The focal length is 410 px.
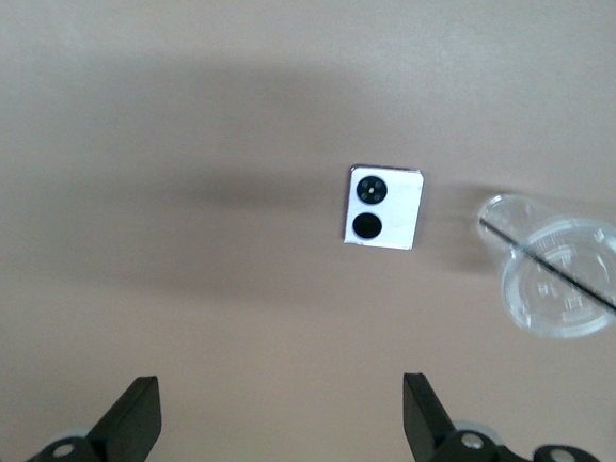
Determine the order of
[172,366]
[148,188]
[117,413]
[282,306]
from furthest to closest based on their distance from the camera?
[172,366] → [282,306] → [148,188] → [117,413]

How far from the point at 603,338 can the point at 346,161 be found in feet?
1.20

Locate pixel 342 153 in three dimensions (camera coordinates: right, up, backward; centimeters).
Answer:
(3.6, 8.2, -43.4)

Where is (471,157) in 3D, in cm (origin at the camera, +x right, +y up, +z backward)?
(16.7, 7.5, -42.0)

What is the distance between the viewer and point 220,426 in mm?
588

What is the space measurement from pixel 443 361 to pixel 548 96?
0.32 metres

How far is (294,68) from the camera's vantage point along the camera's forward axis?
16.09 inches

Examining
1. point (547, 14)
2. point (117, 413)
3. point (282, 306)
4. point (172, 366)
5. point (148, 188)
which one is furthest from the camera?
point (172, 366)

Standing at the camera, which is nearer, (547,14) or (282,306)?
(547,14)

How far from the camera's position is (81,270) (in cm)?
51.9

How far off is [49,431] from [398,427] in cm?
52.7

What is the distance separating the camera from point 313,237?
471 mm

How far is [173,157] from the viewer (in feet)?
1.49

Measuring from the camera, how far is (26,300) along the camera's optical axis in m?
0.55

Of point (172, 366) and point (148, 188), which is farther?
point (172, 366)

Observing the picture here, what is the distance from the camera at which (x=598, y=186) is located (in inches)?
16.34

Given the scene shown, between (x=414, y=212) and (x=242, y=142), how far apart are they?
19.8cm

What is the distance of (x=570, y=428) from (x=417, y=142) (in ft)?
1.39

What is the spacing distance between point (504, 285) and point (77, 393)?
59.3 cm

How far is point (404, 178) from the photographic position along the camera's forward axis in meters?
0.43

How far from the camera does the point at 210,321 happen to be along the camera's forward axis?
0.53 m

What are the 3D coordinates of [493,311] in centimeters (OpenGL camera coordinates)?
(21.6, -9.3, -47.8)

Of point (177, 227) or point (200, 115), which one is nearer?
point (200, 115)
